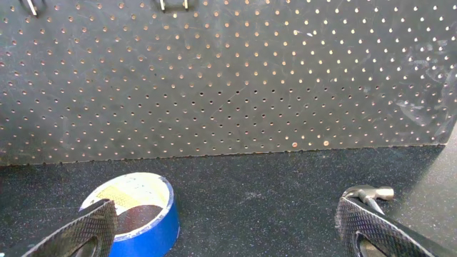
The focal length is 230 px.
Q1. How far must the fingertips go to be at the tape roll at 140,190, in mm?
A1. 217 mm.

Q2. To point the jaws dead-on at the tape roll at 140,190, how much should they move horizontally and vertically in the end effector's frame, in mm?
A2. 109 mm to the left and 124 mm down.

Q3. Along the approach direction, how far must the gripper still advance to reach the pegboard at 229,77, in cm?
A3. 24.1 cm.

